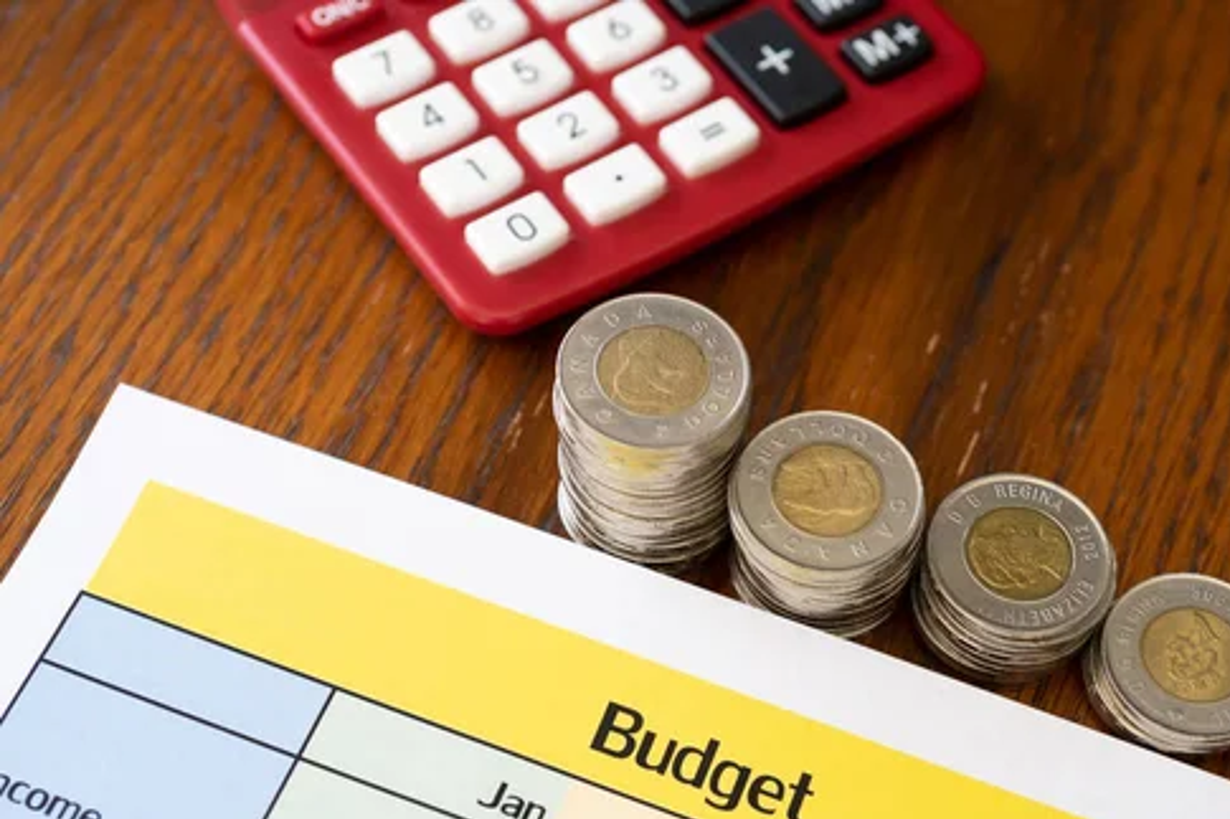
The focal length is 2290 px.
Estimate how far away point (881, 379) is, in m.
0.37
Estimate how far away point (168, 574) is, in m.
0.34
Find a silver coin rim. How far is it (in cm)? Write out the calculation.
Position in the image: (653, 427)
Edges: (556, 363), (749, 381)
Size in the image = √((749 - 556)² + (381 - 363)²) = 194 px
True size ≈ 2.8 cm
Distance from the camera = focal length × true size / size in the image = 2290 × 2.8 / 194 = 33.1 cm
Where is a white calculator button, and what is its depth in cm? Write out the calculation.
Position in the image: (518, 234)
Edges: (470, 247), (564, 219)
Size in the image = √((564 - 470)² + (247 - 219)²) = 98 px
True size ≈ 1.5 cm
Distance from the camera = focal length × true size / size in the image = 2290 × 1.5 / 98 = 35.1 cm
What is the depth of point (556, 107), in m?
0.37
